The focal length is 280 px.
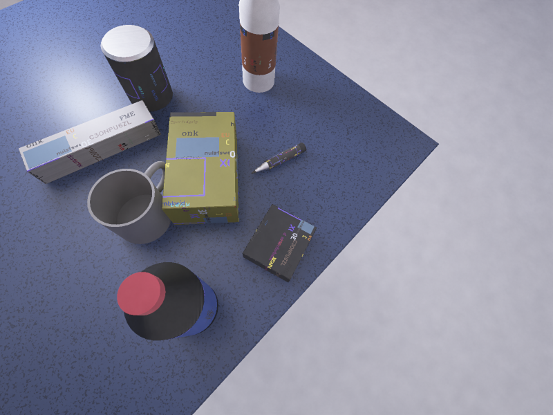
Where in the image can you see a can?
(137, 66)

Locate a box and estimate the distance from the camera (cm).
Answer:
(201, 169), 38.7 cm

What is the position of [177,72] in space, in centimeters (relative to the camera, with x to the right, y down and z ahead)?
(-18.7, -25.6, 53.5)

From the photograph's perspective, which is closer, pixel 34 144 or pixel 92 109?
pixel 34 144

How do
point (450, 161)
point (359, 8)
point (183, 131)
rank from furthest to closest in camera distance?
point (359, 8)
point (450, 161)
point (183, 131)

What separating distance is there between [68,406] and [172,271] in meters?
0.243

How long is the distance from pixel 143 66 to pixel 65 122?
0.605 feet

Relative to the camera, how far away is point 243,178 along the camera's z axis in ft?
1.502

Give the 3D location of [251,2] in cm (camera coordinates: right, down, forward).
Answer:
(-3.4, -28.2, 38.9)

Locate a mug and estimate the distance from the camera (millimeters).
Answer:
(129, 203), 424 millimeters

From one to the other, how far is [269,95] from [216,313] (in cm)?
38.8

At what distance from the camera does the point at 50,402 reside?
329 millimetres

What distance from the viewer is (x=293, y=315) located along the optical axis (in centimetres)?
115.3

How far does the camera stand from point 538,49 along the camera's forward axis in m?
1.899

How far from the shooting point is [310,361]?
1.093 meters

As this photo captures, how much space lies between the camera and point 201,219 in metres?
0.407

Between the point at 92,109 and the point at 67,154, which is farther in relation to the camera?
the point at 92,109

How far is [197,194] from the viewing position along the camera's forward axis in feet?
1.223

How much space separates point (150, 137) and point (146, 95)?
6.6 centimetres

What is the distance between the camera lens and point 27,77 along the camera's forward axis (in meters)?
0.506
